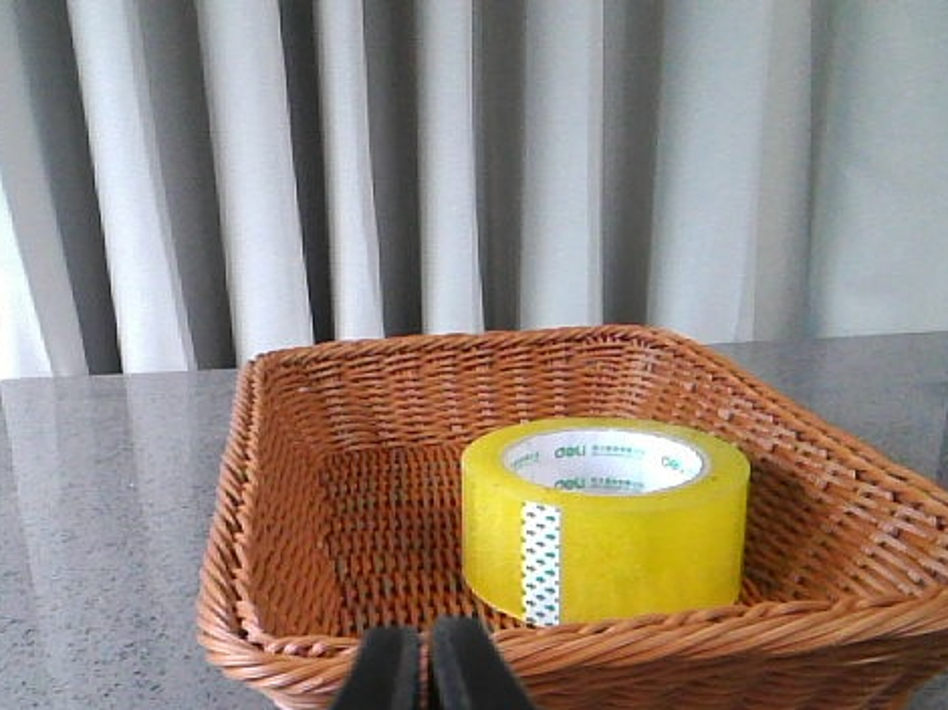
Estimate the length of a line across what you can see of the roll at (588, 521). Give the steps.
Real span ≈ 10.4 cm
Edges: (461, 524), (744, 518)
Span in pixels = √((744 - 461)² + (524 - 518)²) = 283 px
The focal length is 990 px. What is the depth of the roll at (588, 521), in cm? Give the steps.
Depth = focal length × real span / span in pixels = 990 × 10.4 / 283 = 36.4 cm
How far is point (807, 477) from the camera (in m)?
0.390
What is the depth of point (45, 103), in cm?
70.7
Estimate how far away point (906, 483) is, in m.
0.340
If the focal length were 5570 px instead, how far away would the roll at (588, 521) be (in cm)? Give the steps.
Depth = focal length × real span / span in pixels = 5570 × 10.4 / 283 = 204.7 cm
